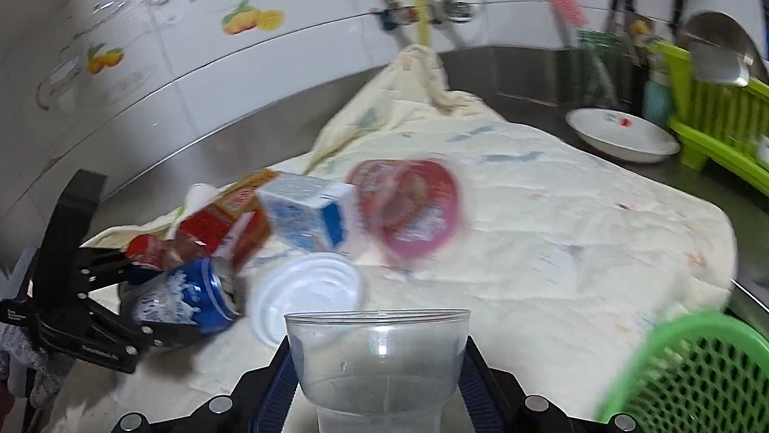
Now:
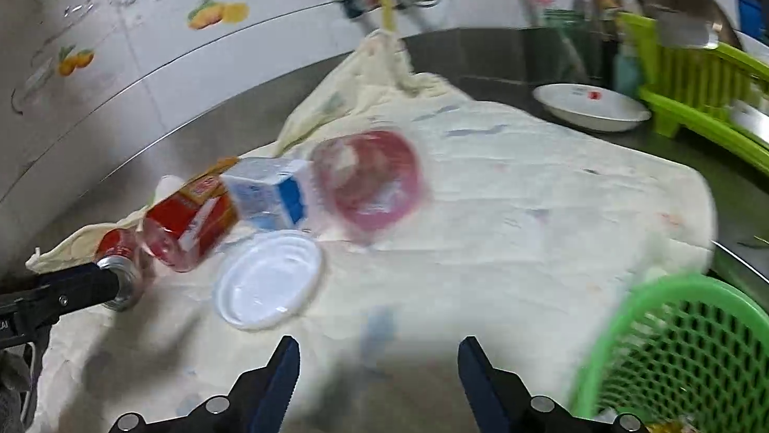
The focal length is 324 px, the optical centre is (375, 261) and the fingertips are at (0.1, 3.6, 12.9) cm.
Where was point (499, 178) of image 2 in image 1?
[535, 210]
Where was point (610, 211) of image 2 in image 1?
[639, 250]
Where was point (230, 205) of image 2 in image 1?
[265, 220]
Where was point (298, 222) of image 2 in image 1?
[337, 245]
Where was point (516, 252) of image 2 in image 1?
[550, 289]
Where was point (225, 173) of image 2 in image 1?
[262, 188]
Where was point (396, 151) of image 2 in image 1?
[437, 180]
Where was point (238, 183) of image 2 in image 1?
[276, 201]
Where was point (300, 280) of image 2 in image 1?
[339, 305]
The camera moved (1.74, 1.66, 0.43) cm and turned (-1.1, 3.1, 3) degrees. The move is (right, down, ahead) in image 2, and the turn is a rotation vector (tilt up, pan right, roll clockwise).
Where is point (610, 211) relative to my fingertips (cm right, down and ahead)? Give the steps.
Match in image 1: (639, 250)
Lens distortion: too large to triangulate
Estimated depth ≈ 21.1 cm
Right of the camera ≈ 19.2 cm
Down from the camera ≈ -4.1 cm
Offset = (right, down, depth) - fingertips = (19.2, -4.1, 21.1) - (0.1, 3.6, 12.9) = (19.1, -7.7, 8.2) cm
Is that point where the fingertips would close? no
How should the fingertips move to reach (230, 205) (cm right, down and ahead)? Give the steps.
Match in image 1: (265, 220)
Lens distortion: too large to triangulate
Estimated depth ≈ 31.9 cm
Right of the camera ≈ -15.5 cm
Down from the camera ≈ -6.0 cm
Offset = (right, down, depth) - fingertips = (-15.5, -6.0, 31.9) - (0.1, 3.6, 12.9) = (-15.6, -9.6, 19.0) cm
Is that point where the fingertips would close? no
